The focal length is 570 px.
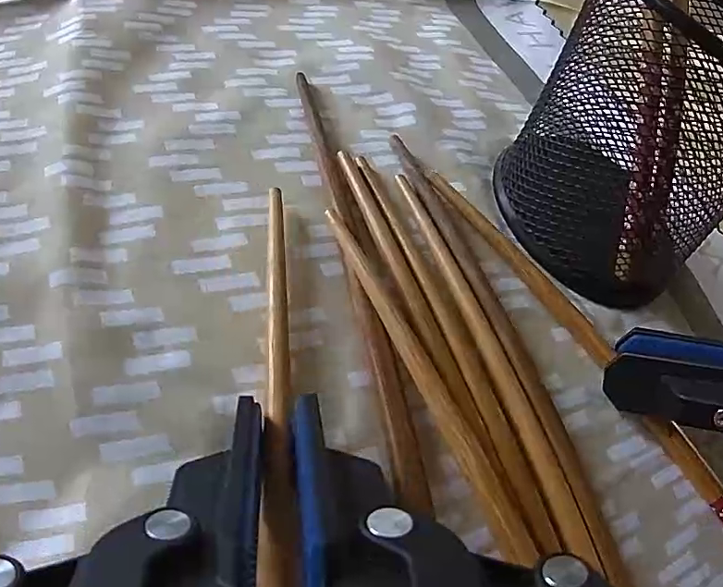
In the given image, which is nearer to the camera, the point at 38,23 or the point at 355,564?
the point at 355,564

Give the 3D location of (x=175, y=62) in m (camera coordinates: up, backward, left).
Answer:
(0.096, -0.212, 0.075)

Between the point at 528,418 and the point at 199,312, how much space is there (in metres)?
0.096

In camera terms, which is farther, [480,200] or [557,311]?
[480,200]

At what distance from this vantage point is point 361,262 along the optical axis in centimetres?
16.7

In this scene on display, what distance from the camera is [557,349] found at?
6.99 inches

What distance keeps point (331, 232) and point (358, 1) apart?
16.9 centimetres

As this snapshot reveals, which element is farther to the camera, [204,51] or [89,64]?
[204,51]

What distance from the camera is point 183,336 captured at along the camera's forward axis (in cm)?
14.5

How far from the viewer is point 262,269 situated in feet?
0.540

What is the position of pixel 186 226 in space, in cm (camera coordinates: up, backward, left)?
(2.0, -16.6, 5.3)

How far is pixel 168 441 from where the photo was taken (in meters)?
0.128

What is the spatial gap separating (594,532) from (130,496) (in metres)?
0.122

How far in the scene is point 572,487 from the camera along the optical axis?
14.6cm

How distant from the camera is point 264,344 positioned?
0.151m

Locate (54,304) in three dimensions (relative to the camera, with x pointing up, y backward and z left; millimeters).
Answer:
(-4, -138, 82)

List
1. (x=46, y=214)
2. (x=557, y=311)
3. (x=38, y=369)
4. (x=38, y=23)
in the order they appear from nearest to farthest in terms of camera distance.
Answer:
1. (x=38, y=369)
2. (x=46, y=214)
3. (x=557, y=311)
4. (x=38, y=23)

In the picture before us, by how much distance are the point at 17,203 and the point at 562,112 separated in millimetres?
178

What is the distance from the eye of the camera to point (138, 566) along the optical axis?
0.071m

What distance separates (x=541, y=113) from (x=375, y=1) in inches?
5.72

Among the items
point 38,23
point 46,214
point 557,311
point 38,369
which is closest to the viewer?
point 38,369

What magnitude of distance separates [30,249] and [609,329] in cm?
19.1

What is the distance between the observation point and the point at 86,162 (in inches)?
6.61
